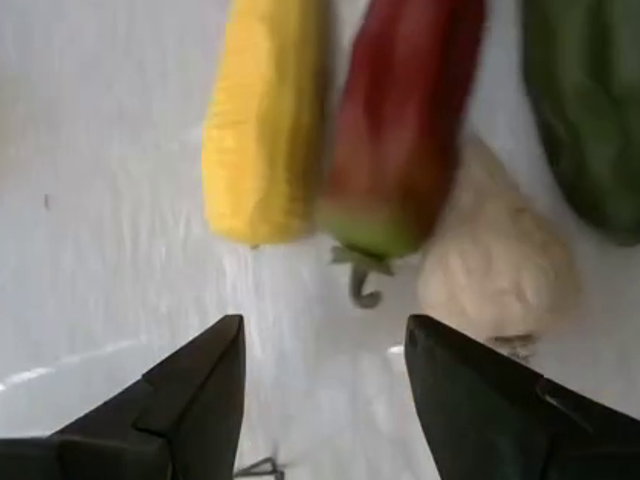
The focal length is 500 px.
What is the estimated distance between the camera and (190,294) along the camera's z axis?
0.715ft

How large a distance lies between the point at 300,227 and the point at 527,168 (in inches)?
3.26

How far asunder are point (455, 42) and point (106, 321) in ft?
0.63

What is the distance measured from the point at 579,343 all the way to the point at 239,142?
135mm

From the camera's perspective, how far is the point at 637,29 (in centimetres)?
14.4

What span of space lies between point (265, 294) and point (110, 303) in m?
0.08

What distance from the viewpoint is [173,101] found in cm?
22.0

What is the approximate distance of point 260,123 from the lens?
0.552ft

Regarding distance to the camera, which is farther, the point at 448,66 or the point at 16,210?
the point at 16,210

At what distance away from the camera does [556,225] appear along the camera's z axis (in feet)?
0.58

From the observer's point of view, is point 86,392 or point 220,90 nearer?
point 220,90

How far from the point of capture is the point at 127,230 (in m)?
0.23

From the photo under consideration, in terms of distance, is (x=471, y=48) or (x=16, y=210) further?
(x=16, y=210)

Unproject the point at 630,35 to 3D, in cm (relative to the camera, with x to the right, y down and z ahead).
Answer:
(8.5, -5.6, 14.5)

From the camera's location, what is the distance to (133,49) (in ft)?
0.74

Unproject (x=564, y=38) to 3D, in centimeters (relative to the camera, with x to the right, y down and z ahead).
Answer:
(7.3, -6.0, 15.6)

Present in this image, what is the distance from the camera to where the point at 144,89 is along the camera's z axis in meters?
0.22
